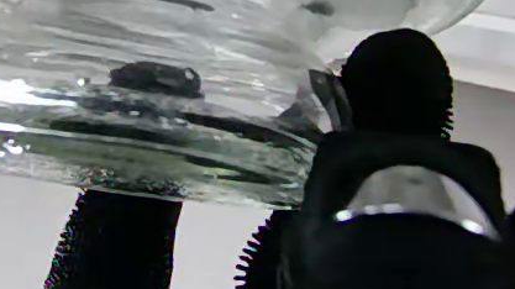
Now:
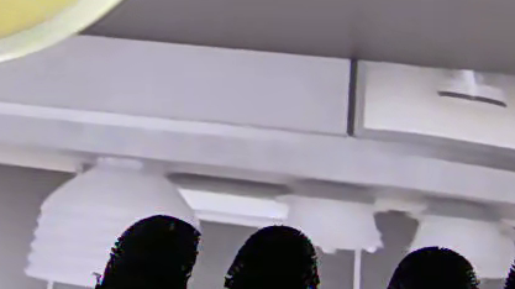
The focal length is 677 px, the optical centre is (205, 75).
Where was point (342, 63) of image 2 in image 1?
out of view
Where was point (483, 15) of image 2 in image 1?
out of view
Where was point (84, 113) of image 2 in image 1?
out of view
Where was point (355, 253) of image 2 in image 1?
out of view
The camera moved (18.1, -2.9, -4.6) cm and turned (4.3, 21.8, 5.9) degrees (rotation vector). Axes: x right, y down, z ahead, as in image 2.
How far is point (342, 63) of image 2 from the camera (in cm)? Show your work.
In image 1: out of view, so can't triangulate
Depth: about 47.6 cm
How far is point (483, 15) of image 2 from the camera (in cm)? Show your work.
In image 1: out of view, so can't triangulate
Depth: about 36.4 cm
